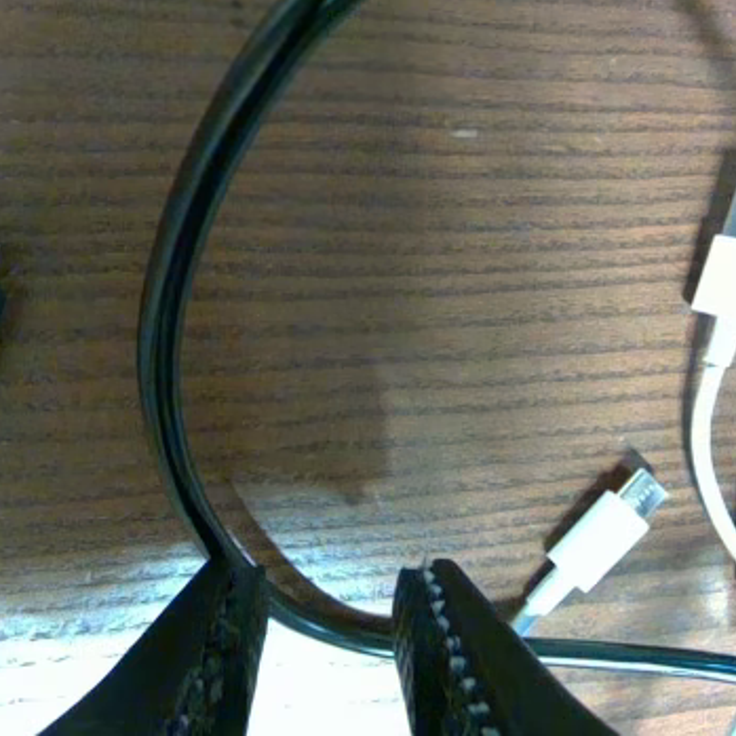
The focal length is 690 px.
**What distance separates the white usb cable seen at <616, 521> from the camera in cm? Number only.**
12.2

